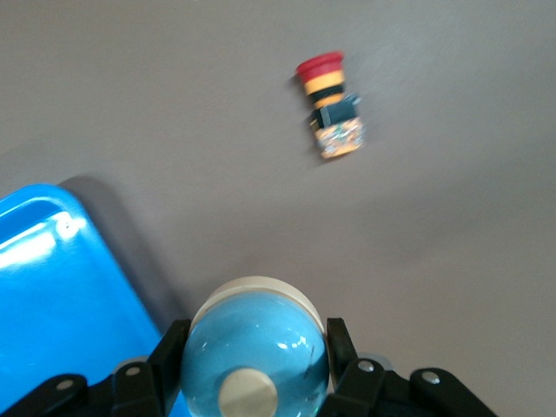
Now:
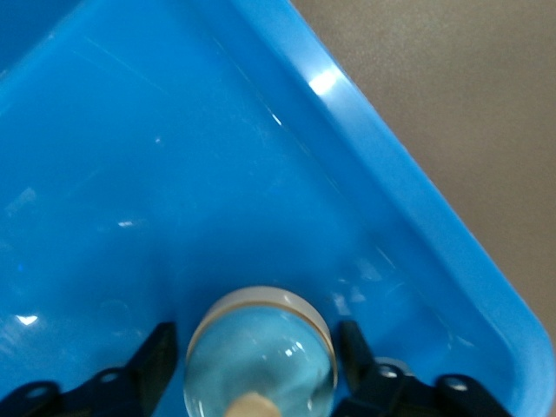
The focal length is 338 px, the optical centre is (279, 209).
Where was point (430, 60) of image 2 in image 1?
[190, 272]
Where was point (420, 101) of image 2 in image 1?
[184, 288]
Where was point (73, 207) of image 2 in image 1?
[15, 303]
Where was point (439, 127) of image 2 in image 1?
[191, 301]
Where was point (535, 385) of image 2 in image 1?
out of view
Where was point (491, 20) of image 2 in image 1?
[219, 261]
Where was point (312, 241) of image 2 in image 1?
[125, 339]
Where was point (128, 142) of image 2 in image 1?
[47, 280]
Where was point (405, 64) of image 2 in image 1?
[179, 271]
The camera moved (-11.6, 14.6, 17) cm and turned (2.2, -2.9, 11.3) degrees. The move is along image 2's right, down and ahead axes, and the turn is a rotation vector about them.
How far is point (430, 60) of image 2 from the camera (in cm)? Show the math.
Same point in image 1: (190, 272)
Lens distortion: small
Corrected for the turn = (190, 272) rotated by (-2.2, 2.9, -11.3) degrees = (222, 299)
Disparity in y = 299 - 60 = 239 px
Pixels from centre = 299 - 209 = 90 px
Depth = (focal length * move down - pixels from centre * move ahead) / disparity = (338 * 14.6 - 90 * 17) / 239 = (4934.8 - 1530) / 239 = 3404.8 / 239 = 14.2 cm
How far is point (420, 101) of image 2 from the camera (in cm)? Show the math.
Same point in image 1: (184, 288)
Lens distortion: small
Corrected for the turn = (184, 288) rotated by (-2.2, 2.9, -11.3) degrees = (220, 316)
Disparity in y = 316 - 101 = 215 px
Pixels from centre = 316 - 209 = 107 px
Depth = (focal length * move down - pixels from centre * move ahead) / disparity = (338 * 14.6 - 107 * 17) / 215 = (4934.8 - 1819) / 215 = 3115.8 / 215 = 14.5 cm
